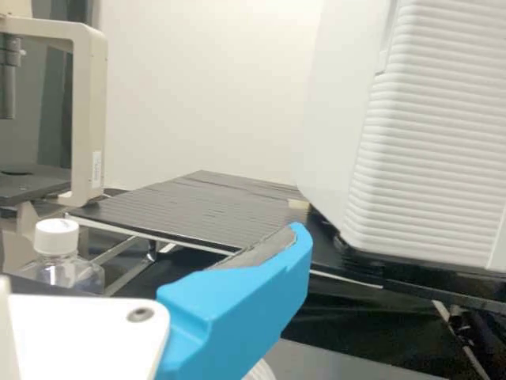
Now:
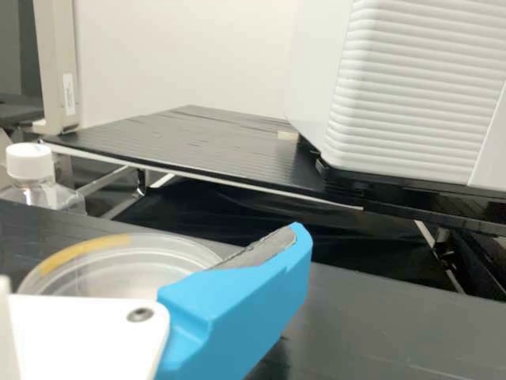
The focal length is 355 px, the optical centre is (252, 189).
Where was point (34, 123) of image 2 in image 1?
[60, 195]
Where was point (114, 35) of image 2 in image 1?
[132, 105]
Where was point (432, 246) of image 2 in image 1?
[446, 320]
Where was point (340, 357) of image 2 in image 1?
out of view
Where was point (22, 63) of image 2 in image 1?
[42, 129]
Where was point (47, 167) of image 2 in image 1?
[72, 243]
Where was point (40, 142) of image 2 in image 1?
[66, 215]
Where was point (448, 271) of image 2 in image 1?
[466, 347]
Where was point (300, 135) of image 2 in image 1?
[310, 205]
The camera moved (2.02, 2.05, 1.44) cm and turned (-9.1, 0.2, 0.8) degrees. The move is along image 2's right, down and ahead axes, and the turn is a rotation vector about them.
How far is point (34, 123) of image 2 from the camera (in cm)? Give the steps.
Match in image 1: (60, 195)
Lens distortion: small
Without the rotation = (60, 195) rotated by (9.1, -0.2, -0.8) degrees = (56, 141)
Parallax in x = 56 - 34 = 22 px
Pixels from centre = 56 - 252 = -196 px
Depth = (focal length · move right - pixels from centre · move ahead) / parallax = (355 · 2.02 - (-196) · 1.44) / 22 = (717.1 - (-282.24)) / 22 = 999.34 / 22 = 45.4 cm
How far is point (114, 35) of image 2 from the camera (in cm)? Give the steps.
Match in image 1: (132, 105)
Lens distortion: small
Without the rotation = (132, 105) rotated by (9.1, -0.2, -0.8) degrees = (123, 44)
Parallax in x = 123 - 114 = 9 px, too small to triangulate
Depth by eye ≈ 111.0 cm
